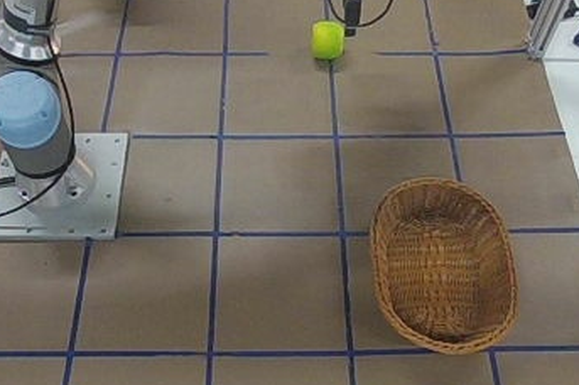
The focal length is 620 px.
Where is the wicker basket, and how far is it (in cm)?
(446, 281), 111.1 cm
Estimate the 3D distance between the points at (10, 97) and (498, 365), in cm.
92.9
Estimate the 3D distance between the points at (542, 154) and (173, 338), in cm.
82.5
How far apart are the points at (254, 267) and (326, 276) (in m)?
0.134
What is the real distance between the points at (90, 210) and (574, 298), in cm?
90.8
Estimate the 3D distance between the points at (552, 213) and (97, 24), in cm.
109.5
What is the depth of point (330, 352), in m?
1.063
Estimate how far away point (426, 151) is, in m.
1.277
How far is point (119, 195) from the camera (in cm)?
122.1
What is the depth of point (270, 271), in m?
1.145
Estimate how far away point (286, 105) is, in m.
1.346
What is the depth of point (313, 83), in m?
1.378
